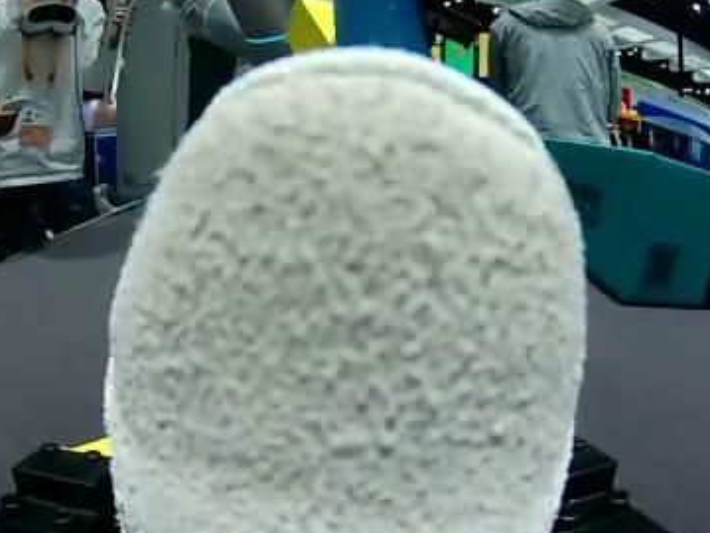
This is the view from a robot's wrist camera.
In terms of distance from the camera, does the point at (596, 415) exceed the point at (66, 409)? Return a boolean. -> true
Depth reading at the point at (639, 506), in cm? A rough figure will do. -> 12cm
How far does the camera sit from the point at (638, 336), in cm? A rough figure will do. -> 27cm
How far off is the point at (659, 370) from whoever took this picture, in cm? A rough figure will do. -> 22cm
Now find how far the point at (596, 415) is from the point at (66, 409). [cm] A rough figure will do. -> 26cm
